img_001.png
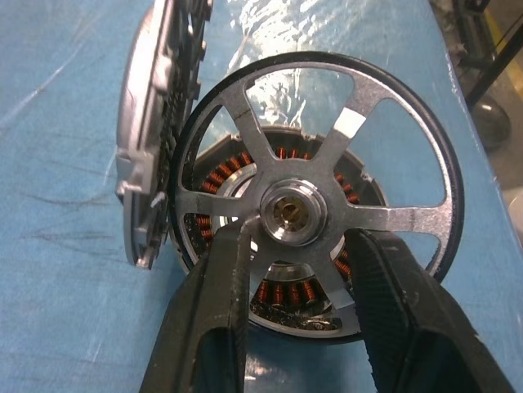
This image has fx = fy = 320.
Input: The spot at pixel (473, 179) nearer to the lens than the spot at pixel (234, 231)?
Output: no
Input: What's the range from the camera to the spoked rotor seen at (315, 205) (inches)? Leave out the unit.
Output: 3.5
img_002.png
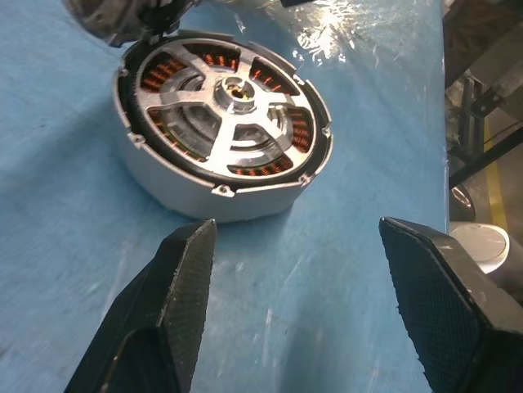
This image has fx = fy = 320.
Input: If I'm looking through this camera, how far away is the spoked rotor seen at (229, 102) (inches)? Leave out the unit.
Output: 5.0
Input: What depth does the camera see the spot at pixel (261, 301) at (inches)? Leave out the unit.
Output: 5.1
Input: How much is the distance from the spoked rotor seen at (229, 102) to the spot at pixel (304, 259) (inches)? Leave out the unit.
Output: 3.0
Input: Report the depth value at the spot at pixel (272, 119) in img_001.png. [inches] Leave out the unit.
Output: 8.3
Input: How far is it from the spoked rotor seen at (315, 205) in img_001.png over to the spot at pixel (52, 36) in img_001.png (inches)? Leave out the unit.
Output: 10.4
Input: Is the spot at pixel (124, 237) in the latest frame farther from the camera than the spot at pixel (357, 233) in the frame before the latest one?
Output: yes
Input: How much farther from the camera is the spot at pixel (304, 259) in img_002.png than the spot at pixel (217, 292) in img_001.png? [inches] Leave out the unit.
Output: 3.1
